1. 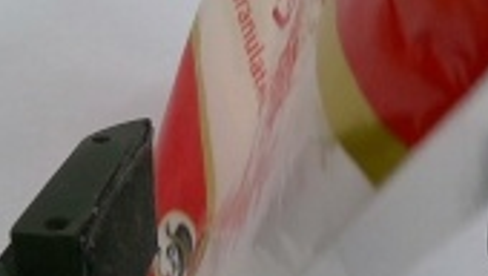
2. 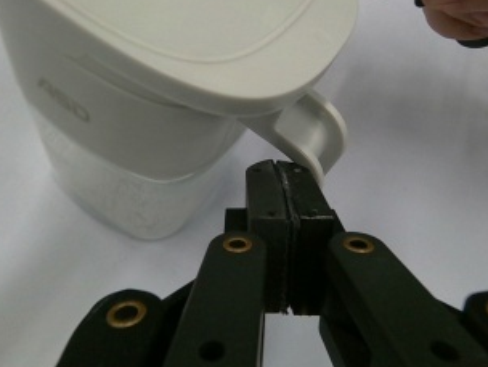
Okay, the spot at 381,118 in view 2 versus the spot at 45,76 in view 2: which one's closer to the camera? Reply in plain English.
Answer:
The spot at 45,76 in view 2, by the look of it.
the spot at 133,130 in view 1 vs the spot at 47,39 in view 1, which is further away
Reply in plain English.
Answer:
The spot at 47,39 in view 1 is further.
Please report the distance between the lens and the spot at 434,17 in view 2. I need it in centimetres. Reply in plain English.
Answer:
Somewhere near 16.5 cm.
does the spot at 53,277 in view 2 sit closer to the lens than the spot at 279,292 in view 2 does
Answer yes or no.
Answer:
no
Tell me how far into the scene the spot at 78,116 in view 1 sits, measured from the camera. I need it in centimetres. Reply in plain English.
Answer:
22.0 cm.
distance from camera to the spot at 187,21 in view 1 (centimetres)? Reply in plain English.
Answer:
It's about 25.6 cm away.
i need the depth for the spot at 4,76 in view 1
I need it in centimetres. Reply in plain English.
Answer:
Somewhere near 22.4 cm.
